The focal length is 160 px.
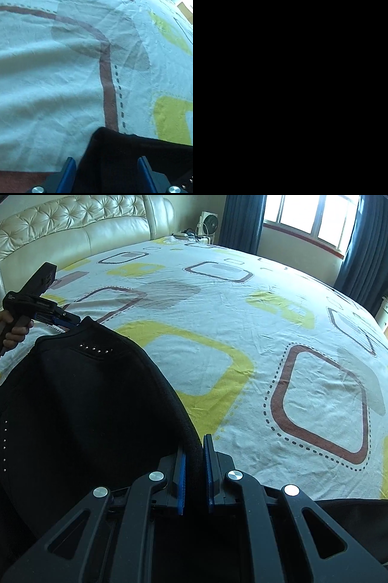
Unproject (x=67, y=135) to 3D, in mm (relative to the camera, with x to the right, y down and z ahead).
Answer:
(-24, 31, 124)

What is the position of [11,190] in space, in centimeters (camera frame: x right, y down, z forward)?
(-6.0, 6.1, 8.2)

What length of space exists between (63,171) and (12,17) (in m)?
0.186

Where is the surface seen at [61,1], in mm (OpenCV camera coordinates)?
(-60, -164, 229)

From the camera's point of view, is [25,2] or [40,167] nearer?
[40,167]

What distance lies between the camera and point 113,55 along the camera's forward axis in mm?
213

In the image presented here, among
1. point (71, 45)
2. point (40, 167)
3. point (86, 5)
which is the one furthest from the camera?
point (86, 5)

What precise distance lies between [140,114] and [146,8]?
1.518 feet

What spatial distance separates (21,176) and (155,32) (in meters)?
0.416

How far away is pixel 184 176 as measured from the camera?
0.155 meters

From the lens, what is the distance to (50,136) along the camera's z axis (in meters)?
0.117

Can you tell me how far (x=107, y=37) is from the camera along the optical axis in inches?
9.09

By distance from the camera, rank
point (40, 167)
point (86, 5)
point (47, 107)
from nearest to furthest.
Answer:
point (40, 167)
point (47, 107)
point (86, 5)

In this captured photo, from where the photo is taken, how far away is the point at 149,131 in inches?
6.86

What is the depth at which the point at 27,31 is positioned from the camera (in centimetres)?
16.0

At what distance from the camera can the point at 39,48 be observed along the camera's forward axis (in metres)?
0.155

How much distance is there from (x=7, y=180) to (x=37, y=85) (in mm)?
83

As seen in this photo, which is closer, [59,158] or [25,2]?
[59,158]

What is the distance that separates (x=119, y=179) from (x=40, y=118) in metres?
0.087

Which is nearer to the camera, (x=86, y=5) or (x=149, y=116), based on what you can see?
(x=149, y=116)

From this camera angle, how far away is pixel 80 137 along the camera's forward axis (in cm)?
12.9

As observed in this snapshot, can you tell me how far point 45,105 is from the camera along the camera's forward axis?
129 millimetres
